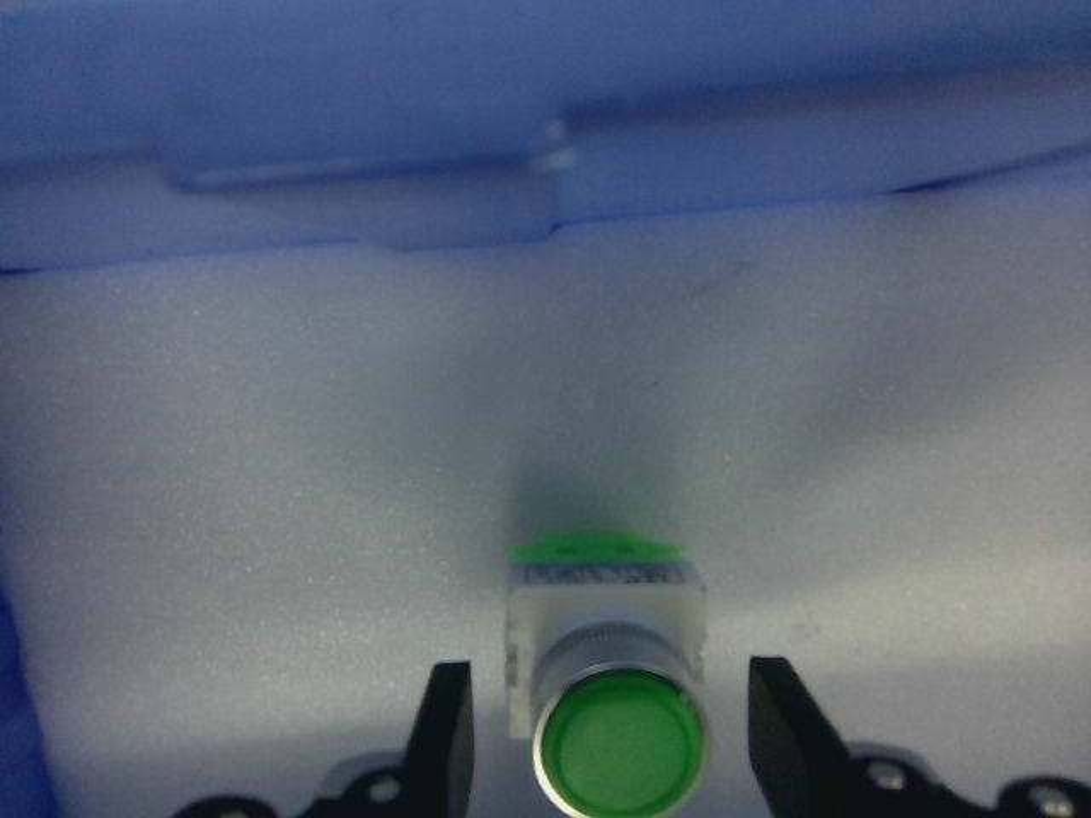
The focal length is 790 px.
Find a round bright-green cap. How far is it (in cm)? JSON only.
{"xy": [616, 747], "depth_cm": 14.5}
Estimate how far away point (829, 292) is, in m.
0.195
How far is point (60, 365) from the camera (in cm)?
19.3
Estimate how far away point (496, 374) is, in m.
0.196
